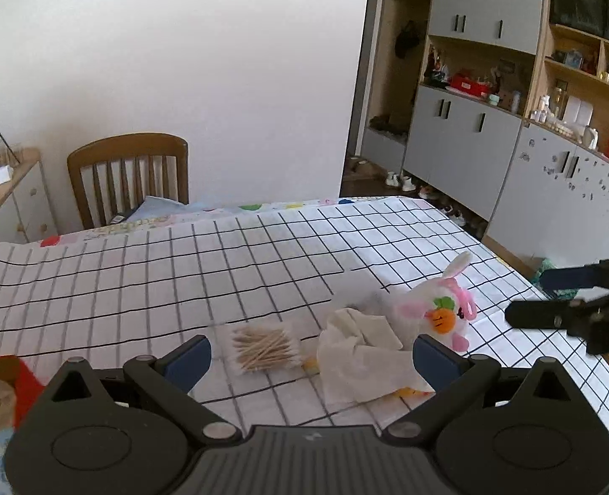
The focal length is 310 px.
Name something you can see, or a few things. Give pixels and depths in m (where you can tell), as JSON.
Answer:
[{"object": "wooden chair", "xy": [128, 175], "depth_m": 0.978}, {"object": "red box", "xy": [4, 386]}, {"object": "checked tablecloth", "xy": [189, 268], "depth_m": 0.412}, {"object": "crumpled white cloth", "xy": [357, 352], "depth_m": 0.277}]

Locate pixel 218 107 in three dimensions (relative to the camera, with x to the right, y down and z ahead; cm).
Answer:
(-31.5, -51.3, 104.9)

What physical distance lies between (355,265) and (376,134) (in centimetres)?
272.7

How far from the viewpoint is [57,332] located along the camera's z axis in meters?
0.285

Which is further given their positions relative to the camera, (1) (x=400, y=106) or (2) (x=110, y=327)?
(1) (x=400, y=106)

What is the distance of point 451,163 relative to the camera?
7.101ft

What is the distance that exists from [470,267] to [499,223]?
5.827 ft

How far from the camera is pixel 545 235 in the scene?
1564 mm

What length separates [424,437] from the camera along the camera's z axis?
5.4cm

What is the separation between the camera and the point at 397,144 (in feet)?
8.713

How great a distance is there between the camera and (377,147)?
289.8 cm

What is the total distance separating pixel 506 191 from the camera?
1781 millimetres

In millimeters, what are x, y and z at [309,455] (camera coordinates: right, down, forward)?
(1, 39, 51)

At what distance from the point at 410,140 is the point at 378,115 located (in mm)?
604

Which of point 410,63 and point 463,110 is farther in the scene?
point 410,63

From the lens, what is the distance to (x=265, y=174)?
4.220 ft

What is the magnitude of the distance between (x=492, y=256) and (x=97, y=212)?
122.7cm

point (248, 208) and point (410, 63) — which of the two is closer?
point (248, 208)
